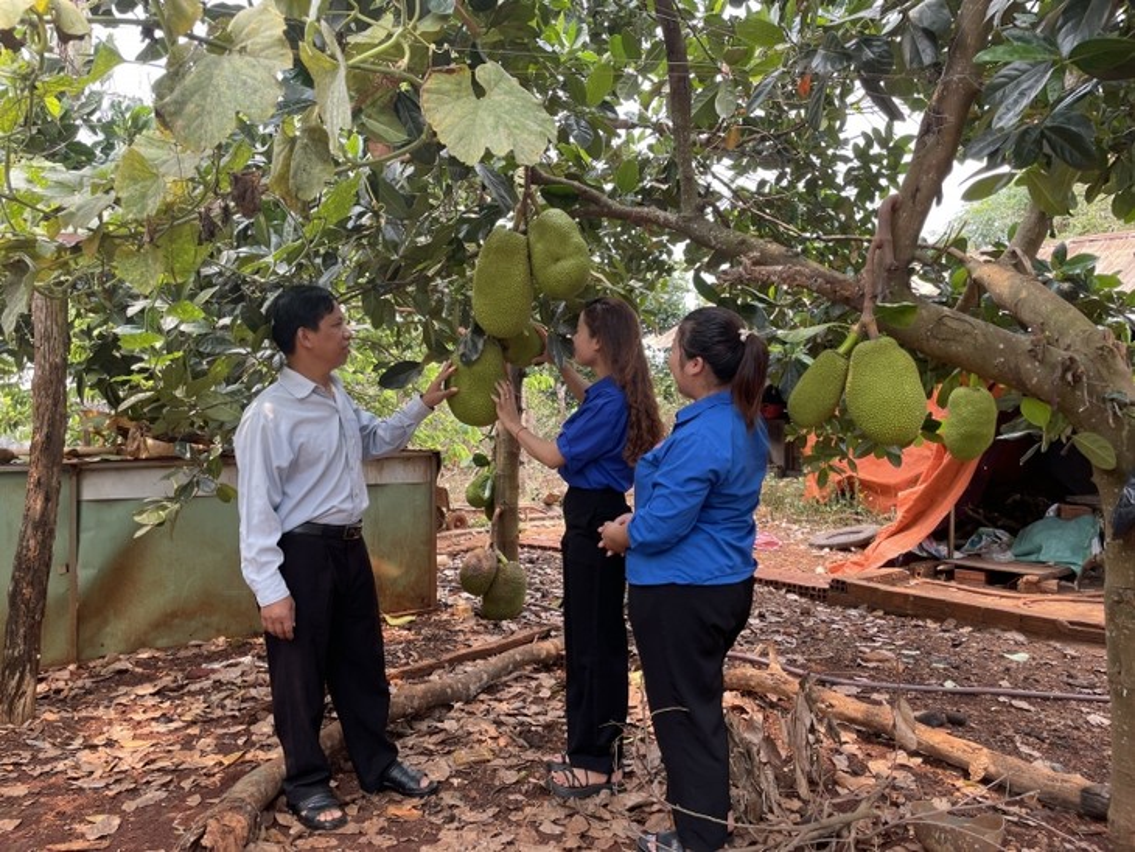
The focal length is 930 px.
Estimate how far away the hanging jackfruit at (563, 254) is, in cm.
214.1
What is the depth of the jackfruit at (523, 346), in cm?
245.7
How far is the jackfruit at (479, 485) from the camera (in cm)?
452.3
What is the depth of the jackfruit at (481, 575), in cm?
437.5
